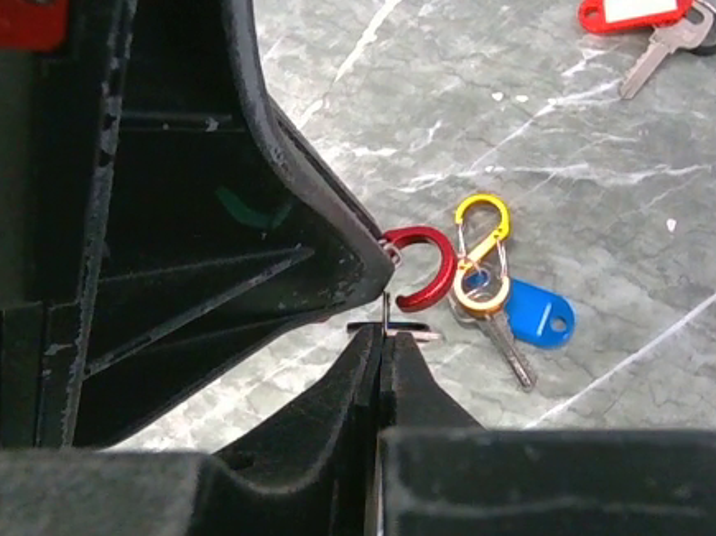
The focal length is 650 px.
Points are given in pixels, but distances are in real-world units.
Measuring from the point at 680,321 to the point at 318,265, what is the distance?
0.179 meters

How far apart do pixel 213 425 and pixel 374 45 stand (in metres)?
0.184

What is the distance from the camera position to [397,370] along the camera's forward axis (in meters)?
0.115

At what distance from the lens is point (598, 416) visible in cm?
24.3

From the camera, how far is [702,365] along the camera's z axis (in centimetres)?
24.1

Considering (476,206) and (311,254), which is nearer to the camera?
(311,254)

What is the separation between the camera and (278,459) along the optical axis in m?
0.078

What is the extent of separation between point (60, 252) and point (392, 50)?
0.859ft

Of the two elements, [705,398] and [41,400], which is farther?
[705,398]

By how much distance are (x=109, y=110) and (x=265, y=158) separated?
0.104 ft

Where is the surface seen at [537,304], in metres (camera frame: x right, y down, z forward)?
(0.072, 0.015, 0.256)

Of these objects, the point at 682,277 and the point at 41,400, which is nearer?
the point at 41,400

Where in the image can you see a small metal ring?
[387,309]

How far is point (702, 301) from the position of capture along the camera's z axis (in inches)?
9.72

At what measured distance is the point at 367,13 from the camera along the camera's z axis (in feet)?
1.011

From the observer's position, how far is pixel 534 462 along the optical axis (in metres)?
0.039

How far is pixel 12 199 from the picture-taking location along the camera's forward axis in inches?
2.21

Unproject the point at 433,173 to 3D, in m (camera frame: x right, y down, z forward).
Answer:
(0.033, -0.041, 0.281)
